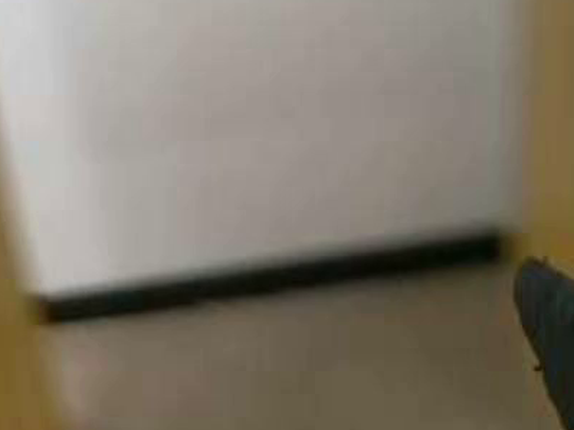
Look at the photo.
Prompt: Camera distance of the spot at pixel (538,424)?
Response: 33.6 inches

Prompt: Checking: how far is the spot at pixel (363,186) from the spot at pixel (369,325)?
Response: 6.3 inches

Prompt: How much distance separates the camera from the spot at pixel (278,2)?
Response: 39.7 inches

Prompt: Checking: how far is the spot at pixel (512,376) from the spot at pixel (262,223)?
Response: 15.6 inches

